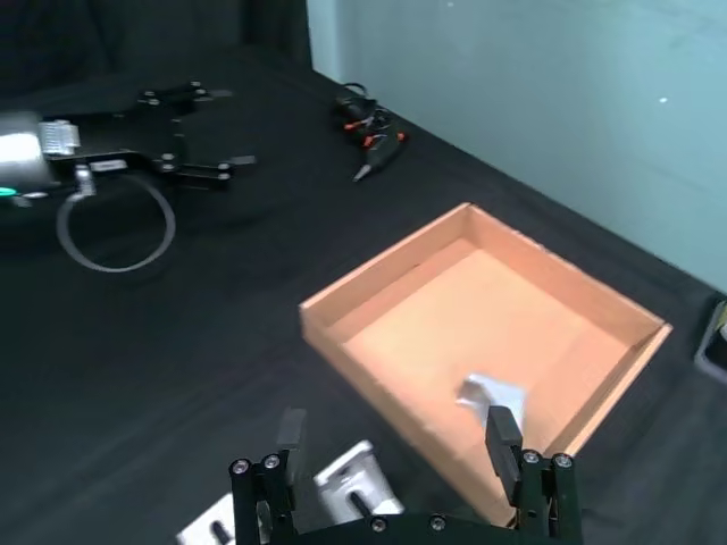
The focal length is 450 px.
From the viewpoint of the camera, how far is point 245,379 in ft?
1.11

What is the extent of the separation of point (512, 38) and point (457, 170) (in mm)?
360

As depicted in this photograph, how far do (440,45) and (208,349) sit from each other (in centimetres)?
76.0

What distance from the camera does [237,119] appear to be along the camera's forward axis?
60.9 cm

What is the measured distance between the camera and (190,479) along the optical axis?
0.937 feet

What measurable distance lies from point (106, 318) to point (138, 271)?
0.06 metres

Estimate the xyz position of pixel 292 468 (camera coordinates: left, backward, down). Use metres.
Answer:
(0.021, -0.136, 0.059)

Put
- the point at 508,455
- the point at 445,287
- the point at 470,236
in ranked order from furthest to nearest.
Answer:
1. the point at 470,236
2. the point at 445,287
3. the point at 508,455

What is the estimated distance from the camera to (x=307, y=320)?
34.0 cm

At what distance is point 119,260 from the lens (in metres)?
0.42

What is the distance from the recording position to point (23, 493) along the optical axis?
0.909 feet

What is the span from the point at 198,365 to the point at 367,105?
0.38 meters

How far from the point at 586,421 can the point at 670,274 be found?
235mm

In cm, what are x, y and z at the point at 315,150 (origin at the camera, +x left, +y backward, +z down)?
(5.9, -56.2, -15.5)

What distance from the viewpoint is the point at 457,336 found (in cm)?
37.0

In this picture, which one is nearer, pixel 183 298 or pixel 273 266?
pixel 183 298

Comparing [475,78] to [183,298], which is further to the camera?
[475,78]

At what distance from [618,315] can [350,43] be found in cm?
92.7

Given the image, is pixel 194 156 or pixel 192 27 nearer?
pixel 194 156

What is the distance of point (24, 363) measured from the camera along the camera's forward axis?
1.111 ft

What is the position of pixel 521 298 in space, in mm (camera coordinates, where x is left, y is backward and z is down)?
(-144, -403, 22)

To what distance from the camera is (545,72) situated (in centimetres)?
72.3

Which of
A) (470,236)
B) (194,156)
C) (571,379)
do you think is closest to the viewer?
(571,379)
